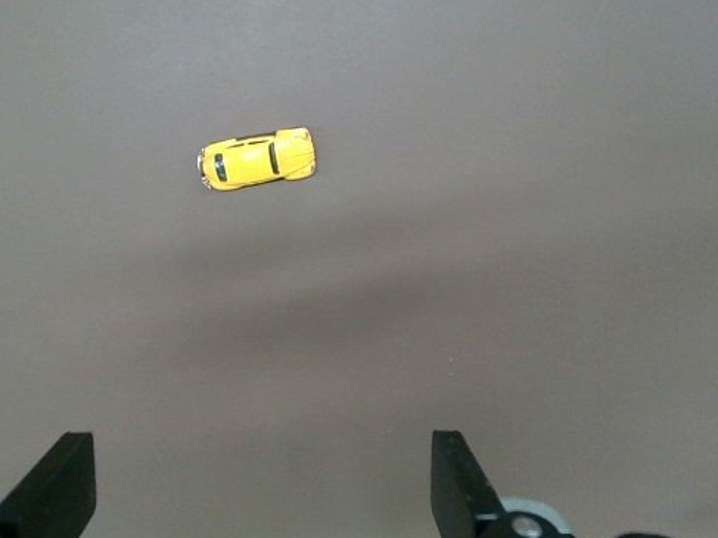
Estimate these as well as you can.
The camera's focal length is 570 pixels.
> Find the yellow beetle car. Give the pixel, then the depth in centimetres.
<255, 159>, 52.0 cm
